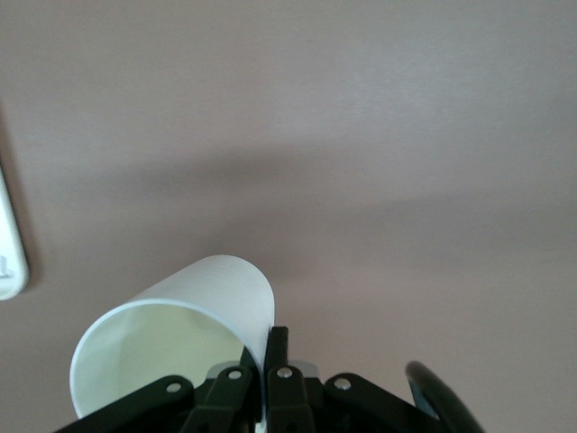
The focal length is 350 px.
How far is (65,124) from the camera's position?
320 millimetres

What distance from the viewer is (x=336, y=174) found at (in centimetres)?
31.4

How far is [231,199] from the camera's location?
32.6cm

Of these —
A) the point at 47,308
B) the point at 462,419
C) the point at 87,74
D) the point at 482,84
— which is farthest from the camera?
the point at 47,308

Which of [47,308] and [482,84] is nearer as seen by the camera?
[482,84]

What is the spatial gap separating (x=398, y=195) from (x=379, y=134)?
57mm

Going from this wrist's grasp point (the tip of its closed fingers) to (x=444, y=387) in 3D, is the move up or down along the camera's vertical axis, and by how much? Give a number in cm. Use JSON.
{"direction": "down", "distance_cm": 1.9}

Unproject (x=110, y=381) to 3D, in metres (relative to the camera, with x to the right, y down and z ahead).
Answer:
(-0.072, 0.066, 0.139)

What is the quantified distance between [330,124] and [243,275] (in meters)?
0.177

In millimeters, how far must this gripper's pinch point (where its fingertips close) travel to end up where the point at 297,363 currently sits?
207

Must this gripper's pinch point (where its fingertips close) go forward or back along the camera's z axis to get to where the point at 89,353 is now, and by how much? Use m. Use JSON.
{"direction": "back", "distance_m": 0.037}

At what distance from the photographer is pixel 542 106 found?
28.9cm

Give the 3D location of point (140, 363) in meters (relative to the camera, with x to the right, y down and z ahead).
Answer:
(-0.068, 0.066, 0.157)

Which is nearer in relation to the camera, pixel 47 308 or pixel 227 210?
pixel 227 210

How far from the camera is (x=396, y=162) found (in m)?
0.308

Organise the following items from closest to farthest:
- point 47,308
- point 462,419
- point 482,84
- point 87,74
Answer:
point 462,419 < point 482,84 < point 87,74 < point 47,308

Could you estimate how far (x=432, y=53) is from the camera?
285 millimetres

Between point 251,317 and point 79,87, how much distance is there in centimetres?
29.1

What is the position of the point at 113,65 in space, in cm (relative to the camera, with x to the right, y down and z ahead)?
(-15.6, -13.4, 30.4)

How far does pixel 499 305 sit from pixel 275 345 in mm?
284

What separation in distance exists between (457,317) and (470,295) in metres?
0.025

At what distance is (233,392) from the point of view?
106mm

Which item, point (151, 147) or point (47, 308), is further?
point (47, 308)

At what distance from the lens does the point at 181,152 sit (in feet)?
1.046

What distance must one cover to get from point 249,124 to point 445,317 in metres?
0.263

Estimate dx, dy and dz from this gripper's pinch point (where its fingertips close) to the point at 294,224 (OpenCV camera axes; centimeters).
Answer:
(1.5, -5.4, 16.4)

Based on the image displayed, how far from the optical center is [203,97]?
306mm
